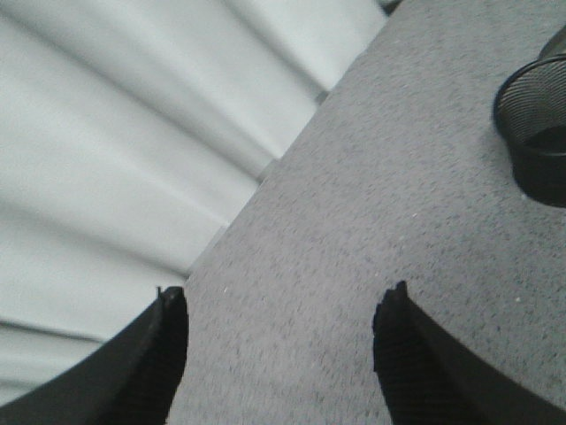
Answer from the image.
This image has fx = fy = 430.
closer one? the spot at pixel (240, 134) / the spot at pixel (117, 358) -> The spot at pixel (117, 358).
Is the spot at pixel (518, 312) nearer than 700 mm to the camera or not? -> Yes.
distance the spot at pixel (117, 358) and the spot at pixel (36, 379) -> ~498 mm.
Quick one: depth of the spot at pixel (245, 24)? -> ~472 mm.
